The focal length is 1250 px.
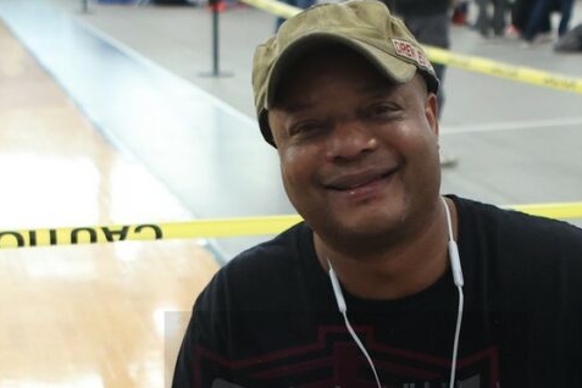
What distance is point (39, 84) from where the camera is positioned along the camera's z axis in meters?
11.7

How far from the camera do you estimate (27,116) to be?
9.97m

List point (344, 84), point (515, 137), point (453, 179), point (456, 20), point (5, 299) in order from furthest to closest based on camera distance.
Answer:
point (456, 20) > point (515, 137) > point (453, 179) > point (5, 299) > point (344, 84)

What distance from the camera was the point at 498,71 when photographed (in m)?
6.16

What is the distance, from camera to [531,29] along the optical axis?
14392 millimetres

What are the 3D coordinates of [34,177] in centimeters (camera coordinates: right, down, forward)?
(-154, -10, 765)

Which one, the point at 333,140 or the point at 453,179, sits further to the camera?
the point at 453,179

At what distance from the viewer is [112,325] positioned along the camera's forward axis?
16.2 feet

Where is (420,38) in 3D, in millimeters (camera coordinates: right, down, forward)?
(785, -941, 7634)

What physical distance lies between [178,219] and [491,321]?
4824 millimetres

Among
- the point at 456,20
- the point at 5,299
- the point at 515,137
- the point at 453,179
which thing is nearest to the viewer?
the point at 5,299

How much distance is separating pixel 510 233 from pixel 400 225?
19 centimetres

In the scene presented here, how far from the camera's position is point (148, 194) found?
23.0 feet

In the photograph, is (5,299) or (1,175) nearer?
(5,299)

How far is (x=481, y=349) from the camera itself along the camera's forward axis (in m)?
1.71

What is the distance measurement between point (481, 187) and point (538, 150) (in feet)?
4.13

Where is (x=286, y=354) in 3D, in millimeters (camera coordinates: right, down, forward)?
(-7, 223, 1736)

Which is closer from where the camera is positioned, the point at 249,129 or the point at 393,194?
the point at 393,194

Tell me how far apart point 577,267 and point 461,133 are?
6956 mm

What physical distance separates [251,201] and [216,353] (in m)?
4.90

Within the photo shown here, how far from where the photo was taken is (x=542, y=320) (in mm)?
1711

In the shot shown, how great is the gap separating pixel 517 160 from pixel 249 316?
607 cm

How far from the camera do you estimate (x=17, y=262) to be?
230 inches
